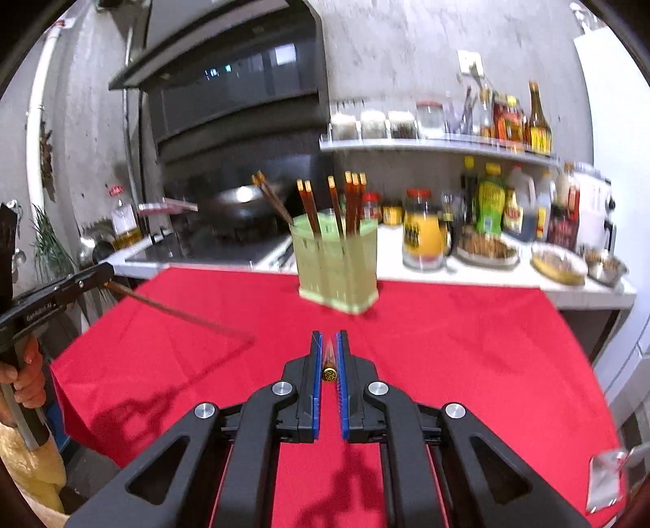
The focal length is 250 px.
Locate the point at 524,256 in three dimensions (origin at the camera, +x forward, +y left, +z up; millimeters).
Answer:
(556, -566, 62)

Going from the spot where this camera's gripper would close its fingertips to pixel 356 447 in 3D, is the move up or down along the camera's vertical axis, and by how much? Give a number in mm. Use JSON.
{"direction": "down", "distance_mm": 133}

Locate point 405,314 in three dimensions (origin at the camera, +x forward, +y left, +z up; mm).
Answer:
(395, -127, -60)

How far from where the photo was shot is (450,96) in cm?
59.9

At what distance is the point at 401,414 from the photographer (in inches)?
2.49

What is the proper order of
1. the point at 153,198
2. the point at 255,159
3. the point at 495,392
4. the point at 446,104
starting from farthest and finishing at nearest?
the point at 153,198 → the point at 255,159 → the point at 446,104 → the point at 495,392

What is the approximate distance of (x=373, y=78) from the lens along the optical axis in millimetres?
642

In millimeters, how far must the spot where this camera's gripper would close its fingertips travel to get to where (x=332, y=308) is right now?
300

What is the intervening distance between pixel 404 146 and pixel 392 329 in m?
0.541

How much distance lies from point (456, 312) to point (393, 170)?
591 millimetres

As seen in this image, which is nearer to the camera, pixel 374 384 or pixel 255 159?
pixel 374 384

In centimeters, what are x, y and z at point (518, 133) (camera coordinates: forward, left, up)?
(50.3, -58.5, 44.1)

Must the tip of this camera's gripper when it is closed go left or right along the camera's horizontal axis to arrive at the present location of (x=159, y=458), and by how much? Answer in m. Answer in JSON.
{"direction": "left", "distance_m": 0.045}

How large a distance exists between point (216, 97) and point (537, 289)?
1.218 metres

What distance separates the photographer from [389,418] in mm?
63

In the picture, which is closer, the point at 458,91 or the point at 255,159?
the point at 458,91

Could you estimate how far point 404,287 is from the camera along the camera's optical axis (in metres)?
0.468

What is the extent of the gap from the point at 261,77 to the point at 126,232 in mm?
1072

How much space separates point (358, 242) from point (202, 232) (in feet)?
2.718

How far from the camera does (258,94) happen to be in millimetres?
709

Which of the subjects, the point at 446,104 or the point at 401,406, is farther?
the point at 446,104

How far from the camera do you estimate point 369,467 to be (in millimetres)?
185

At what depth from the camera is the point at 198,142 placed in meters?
0.881

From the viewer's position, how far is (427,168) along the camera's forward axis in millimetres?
747

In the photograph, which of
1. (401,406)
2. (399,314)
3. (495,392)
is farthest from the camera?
(399,314)

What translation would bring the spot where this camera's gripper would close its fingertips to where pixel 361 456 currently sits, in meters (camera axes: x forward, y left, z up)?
(0.067, -0.031, -0.138)

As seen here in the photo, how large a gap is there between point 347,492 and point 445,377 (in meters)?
0.181
